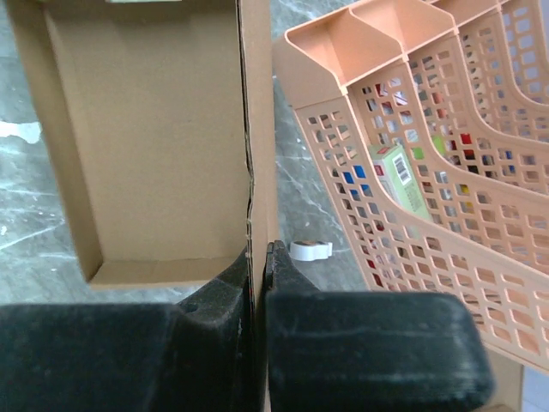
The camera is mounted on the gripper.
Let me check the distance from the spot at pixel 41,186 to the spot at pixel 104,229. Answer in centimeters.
Around 5.9 centimeters.
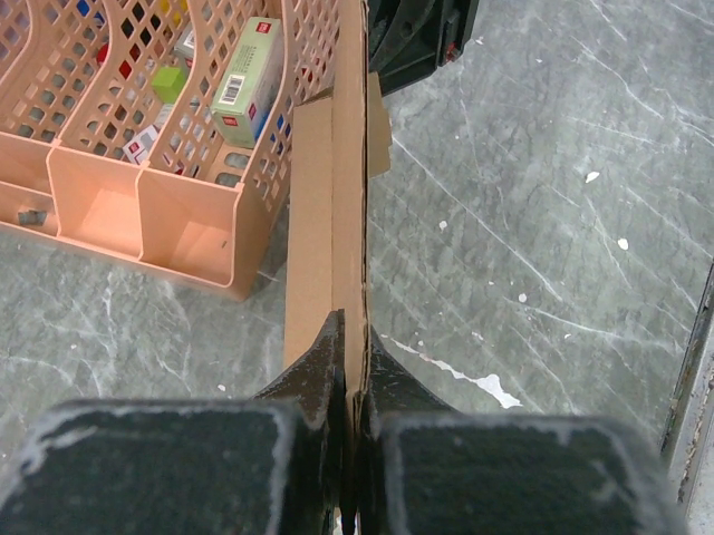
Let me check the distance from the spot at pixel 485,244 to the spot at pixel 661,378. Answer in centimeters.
Around 17.4 centimeters.
